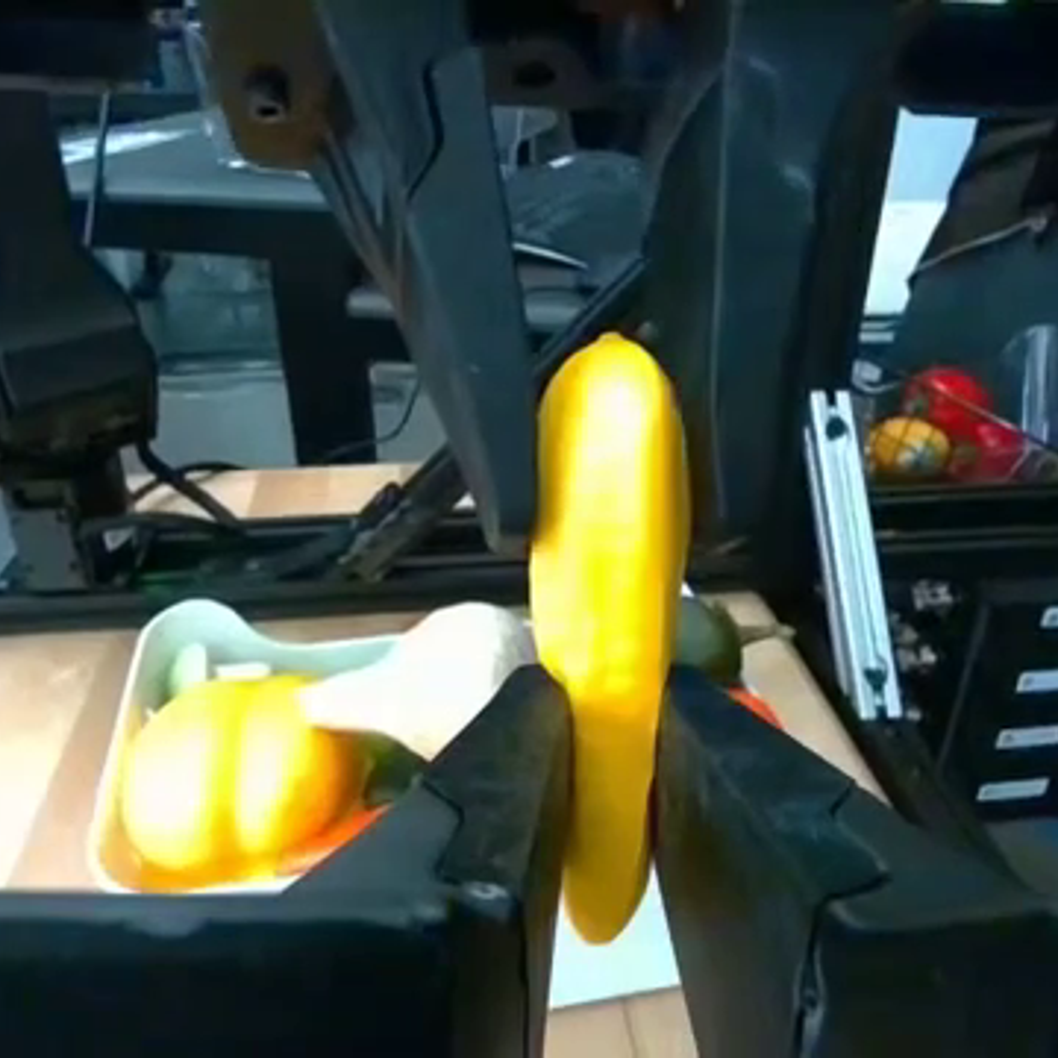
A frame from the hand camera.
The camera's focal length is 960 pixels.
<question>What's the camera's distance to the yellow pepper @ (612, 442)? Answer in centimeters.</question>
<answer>10.7</answer>
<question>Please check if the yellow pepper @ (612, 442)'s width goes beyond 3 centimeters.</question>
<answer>nope</answer>
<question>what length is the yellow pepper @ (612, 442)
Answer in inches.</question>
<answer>2.6</answer>
